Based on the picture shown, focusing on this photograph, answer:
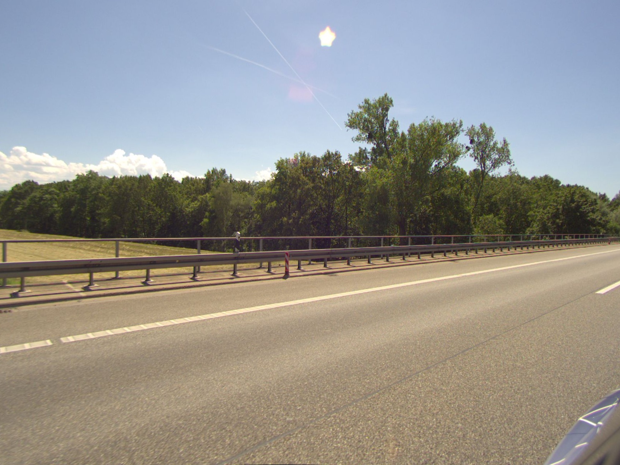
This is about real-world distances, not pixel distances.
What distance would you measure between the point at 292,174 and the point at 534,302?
236 feet

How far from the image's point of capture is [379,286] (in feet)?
33.0

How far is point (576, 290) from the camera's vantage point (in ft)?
31.9

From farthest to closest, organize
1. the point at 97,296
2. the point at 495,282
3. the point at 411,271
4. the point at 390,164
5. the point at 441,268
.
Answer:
1. the point at 390,164
2. the point at 441,268
3. the point at 411,271
4. the point at 495,282
5. the point at 97,296

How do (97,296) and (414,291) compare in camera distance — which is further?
(414,291)

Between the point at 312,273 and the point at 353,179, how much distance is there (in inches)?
2728

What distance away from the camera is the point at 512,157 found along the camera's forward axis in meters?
81.4

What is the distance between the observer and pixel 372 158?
80.2 meters

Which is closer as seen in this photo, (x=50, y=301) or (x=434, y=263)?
(x=50, y=301)

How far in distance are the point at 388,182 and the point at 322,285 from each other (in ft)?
190

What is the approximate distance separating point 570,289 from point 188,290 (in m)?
9.37

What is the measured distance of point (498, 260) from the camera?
18585mm

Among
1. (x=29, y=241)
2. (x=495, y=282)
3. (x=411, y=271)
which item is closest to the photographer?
(x=29, y=241)

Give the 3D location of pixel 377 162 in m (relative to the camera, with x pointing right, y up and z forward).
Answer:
(13.86, 14.00, 80.50)

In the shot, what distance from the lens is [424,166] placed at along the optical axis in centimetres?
6676

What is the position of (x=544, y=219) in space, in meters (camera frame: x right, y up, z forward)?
(42.24, 2.25, 72.81)

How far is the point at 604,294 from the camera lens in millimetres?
9298

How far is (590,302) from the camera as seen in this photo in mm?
8290

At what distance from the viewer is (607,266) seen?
1657 centimetres

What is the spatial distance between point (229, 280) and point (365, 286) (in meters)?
3.57

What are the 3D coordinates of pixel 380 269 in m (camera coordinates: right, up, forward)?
(2.53, -1.29, 14.06)

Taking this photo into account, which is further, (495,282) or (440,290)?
(495,282)

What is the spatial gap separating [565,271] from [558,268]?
1.12m
